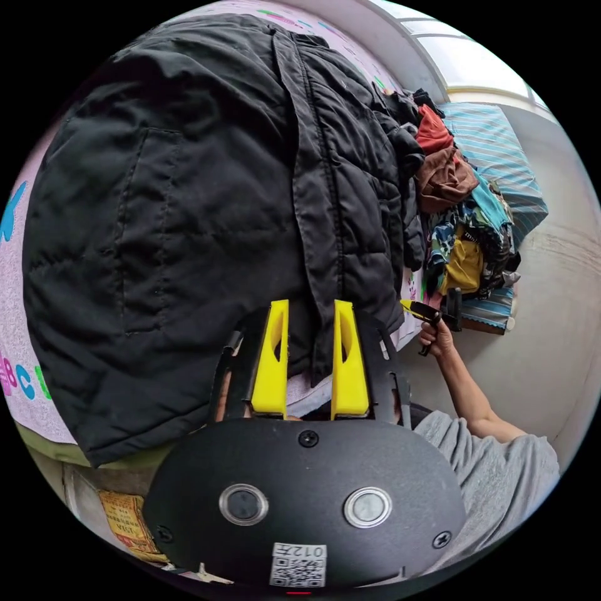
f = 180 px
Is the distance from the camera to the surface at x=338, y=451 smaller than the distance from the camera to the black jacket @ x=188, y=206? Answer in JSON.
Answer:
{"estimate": true}
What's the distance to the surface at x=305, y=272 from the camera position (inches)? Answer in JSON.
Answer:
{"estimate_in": 6.8}
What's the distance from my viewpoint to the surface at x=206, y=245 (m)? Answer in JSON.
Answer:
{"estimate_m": 0.117}
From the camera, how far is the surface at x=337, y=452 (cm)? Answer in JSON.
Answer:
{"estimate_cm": 4.3}
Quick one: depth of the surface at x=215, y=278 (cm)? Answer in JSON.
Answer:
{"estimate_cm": 12.7}
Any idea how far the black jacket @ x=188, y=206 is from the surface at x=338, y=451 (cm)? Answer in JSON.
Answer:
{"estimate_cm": 16.2}
